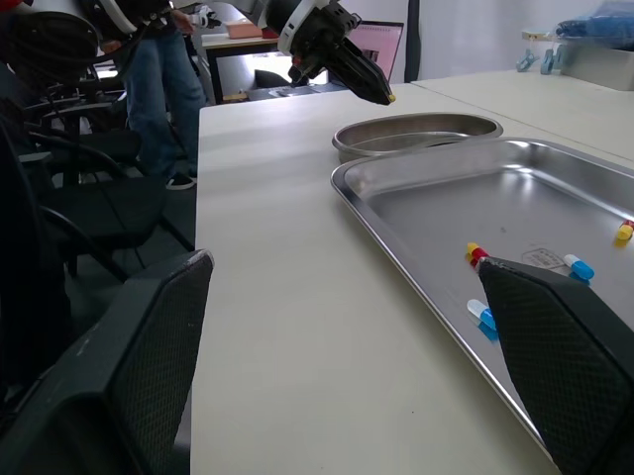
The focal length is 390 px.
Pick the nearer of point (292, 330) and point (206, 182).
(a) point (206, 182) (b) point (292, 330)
b
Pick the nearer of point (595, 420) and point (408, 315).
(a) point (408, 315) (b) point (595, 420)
b
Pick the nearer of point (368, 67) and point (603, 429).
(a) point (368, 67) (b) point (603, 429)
b
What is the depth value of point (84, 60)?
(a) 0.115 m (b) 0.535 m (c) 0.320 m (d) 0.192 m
c
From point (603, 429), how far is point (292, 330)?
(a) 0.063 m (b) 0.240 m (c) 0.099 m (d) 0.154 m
d
